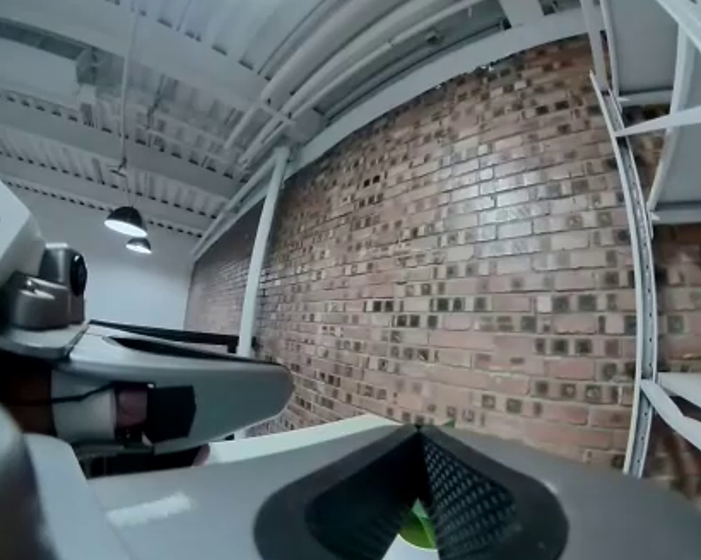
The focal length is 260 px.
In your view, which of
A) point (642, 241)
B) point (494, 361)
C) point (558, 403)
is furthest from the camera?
point (494, 361)

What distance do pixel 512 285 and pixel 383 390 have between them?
61.7 centimetres

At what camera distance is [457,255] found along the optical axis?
0.824 metres

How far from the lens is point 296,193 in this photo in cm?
198.7

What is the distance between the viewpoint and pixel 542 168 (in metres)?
0.637

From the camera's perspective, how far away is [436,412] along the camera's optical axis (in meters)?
0.751

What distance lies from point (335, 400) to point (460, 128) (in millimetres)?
1325

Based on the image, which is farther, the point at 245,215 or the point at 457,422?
the point at 245,215

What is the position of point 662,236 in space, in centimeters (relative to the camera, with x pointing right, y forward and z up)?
(74.7, 33.9, 13.0)

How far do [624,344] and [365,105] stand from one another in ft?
6.185

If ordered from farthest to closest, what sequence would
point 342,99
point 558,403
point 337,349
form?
point 342,99 → point 337,349 → point 558,403

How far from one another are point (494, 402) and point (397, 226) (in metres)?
0.778

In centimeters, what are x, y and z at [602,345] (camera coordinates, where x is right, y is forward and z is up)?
(60.4, 42.3, -16.0)

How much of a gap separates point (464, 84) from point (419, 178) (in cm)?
53.7

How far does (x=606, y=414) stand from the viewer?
375 millimetres

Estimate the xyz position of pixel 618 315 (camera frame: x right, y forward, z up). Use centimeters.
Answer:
(63.9, 40.8, -7.9)

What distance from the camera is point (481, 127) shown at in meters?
0.855

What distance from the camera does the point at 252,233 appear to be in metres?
2.706

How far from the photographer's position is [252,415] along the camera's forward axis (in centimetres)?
11.1

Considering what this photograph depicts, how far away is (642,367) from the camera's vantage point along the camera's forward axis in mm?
306

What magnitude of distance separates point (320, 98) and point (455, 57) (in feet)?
2.903

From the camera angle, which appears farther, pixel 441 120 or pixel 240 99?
pixel 240 99

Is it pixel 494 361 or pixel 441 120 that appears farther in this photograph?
pixel 441 120
